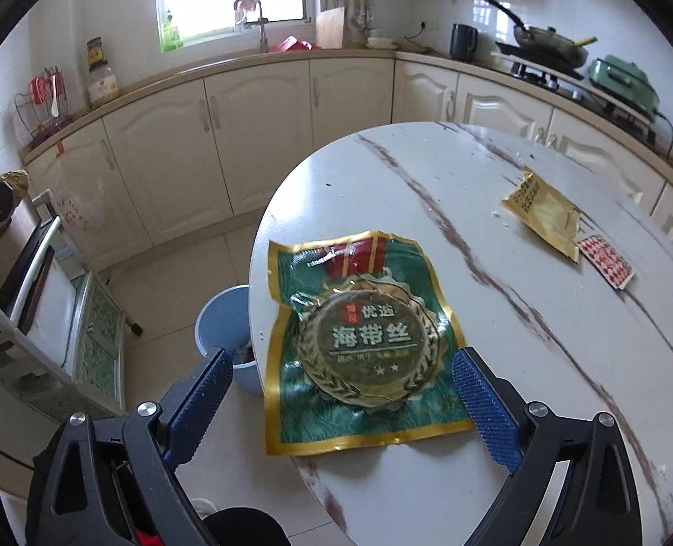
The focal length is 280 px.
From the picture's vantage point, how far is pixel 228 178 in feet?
3.746

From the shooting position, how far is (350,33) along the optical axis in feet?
4.262

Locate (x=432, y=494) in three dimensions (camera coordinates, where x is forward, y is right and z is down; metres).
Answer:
(0.076, 0.035, 0.082)

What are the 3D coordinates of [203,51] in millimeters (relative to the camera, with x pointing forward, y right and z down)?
(1046, -727, -1203)

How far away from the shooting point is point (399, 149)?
277 mm

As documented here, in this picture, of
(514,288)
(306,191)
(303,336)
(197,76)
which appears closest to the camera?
(303,336)

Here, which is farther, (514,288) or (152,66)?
(152,66)

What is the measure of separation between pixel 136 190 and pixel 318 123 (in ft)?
2.829

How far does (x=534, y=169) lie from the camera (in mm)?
276

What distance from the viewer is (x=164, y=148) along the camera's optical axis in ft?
2.933

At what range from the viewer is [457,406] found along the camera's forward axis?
3.91 inches

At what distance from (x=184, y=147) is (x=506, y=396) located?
1.223 meters

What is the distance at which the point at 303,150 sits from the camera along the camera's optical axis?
4.041 feet

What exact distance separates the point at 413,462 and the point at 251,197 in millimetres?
1336

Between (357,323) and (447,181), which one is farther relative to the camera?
(447,181)

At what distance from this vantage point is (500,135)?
35.6 cm

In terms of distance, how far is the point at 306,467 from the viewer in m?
0.090

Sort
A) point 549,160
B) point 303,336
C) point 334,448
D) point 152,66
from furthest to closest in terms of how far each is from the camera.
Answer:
point 152,66, point 549,160, point 303,336, point 334,448

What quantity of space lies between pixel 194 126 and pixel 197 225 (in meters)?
0.481

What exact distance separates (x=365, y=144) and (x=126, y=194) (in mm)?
1131

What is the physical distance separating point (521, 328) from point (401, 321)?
6.8cm

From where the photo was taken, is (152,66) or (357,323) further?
(152,66)

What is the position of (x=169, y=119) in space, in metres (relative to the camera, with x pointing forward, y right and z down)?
(0.828, -0.643, -0.587)
